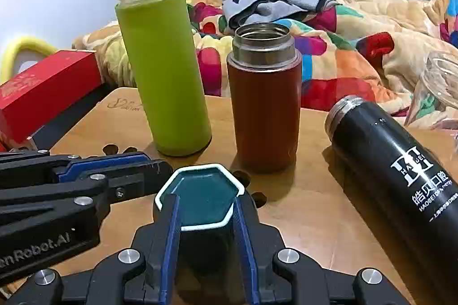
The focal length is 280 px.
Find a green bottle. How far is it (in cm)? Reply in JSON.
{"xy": [151, 10], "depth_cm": 20.0}
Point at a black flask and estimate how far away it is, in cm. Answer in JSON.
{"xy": [411, 179], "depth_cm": 15.5}
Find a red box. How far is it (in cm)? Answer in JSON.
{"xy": [29, 100], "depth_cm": 50.0}
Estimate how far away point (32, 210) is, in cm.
8.2
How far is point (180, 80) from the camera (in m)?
0.243
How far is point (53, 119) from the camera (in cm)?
56.6
